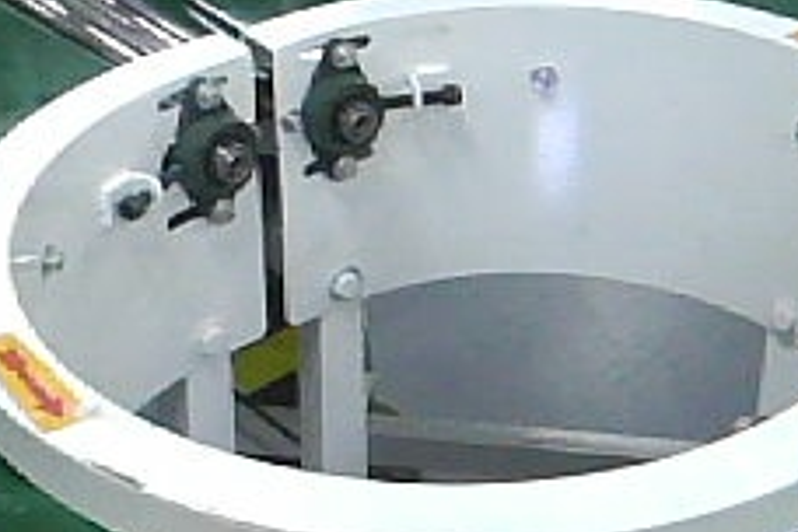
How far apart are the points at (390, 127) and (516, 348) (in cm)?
109.7
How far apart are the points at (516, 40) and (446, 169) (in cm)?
11.5
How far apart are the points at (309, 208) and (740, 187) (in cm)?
31.2
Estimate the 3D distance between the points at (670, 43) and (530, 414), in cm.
103.4
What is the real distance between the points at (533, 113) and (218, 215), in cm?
25.2
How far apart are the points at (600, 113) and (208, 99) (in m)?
0.301
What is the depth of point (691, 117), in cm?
124.7
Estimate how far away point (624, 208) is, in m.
1.302
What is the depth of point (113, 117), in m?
1.091
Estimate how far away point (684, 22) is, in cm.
123.2
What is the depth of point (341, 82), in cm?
121.1
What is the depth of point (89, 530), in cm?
77.9
